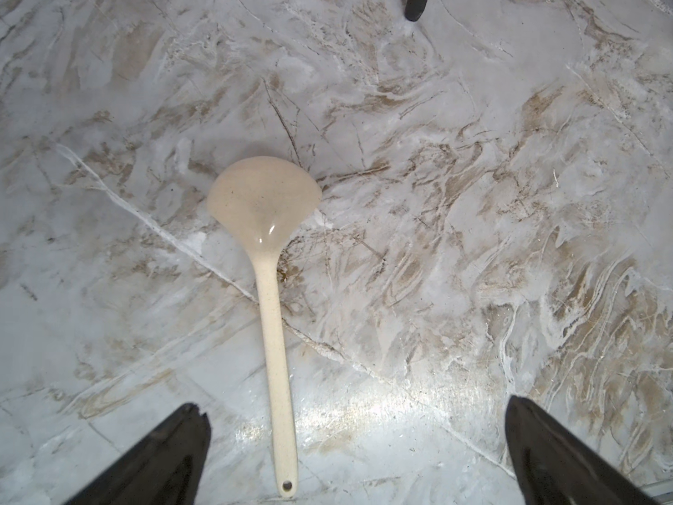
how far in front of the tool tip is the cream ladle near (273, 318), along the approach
0.125 m
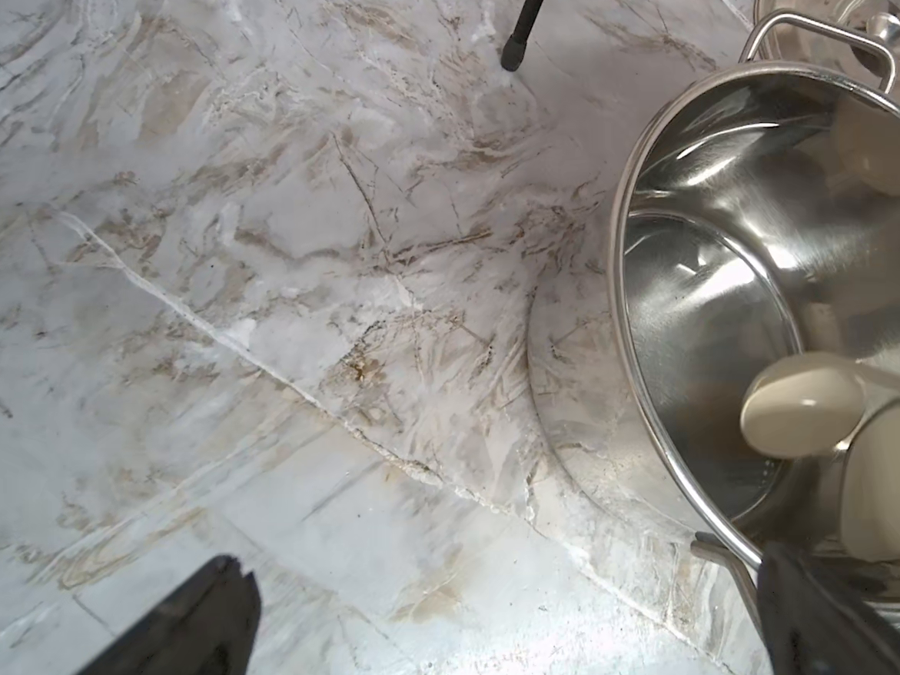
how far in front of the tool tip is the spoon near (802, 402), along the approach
0.169 m
